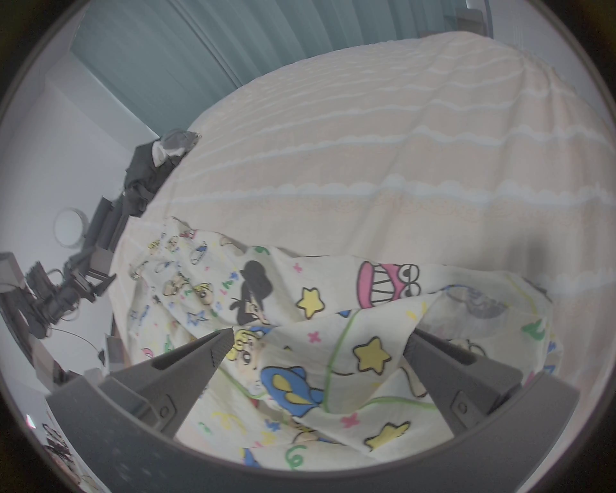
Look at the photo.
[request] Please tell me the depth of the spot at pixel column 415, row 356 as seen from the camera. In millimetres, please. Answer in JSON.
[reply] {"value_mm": 64}
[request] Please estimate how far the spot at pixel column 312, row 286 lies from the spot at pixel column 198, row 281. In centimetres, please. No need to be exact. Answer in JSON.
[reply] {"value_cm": 15}
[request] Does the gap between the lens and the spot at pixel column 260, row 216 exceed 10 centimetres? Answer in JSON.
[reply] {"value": true}
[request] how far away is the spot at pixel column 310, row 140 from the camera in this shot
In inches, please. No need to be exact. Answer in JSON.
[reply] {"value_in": 8}
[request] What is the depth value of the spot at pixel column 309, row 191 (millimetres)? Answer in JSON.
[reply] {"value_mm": 169}
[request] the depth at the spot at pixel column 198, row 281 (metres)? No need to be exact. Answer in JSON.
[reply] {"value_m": 0.18}
